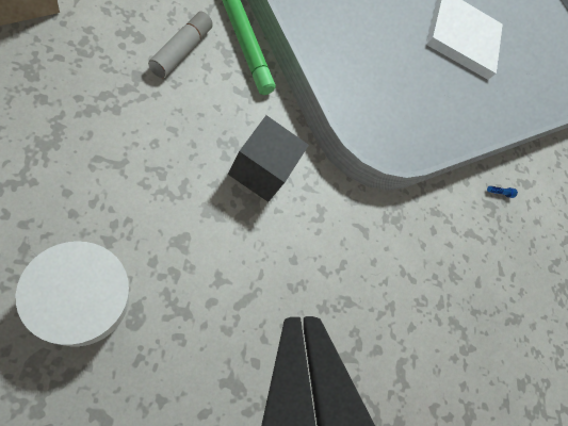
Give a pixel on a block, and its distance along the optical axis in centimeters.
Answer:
[268,159], 17.9 centimeters

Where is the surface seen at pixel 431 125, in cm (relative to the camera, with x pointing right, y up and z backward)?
(9.0, 5.4, -25.1)

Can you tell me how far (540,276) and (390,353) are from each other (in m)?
0.116

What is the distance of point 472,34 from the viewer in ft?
0.933

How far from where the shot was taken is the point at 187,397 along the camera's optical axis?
6.21 inches

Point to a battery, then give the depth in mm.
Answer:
[180,45], 201 mm

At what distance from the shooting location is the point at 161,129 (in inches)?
7.59

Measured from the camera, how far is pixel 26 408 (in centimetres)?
13.9

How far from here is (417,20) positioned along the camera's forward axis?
0.281 m

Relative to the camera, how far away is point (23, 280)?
0.437 ft

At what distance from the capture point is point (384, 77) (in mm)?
252

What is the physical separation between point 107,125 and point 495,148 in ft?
0.703

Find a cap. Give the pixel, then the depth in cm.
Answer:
(72, 294), 13.7 cm

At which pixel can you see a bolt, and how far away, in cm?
(505, 192), 25.1 cm

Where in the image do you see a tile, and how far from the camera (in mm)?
[465,34], 282 mm

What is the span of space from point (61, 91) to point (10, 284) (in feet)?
0.296

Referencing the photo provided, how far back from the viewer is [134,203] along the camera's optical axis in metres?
0.176

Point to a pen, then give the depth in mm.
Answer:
(242, 28), 219 mm

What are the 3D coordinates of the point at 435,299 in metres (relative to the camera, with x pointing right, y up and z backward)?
(0.079, -0.045, -0.213)
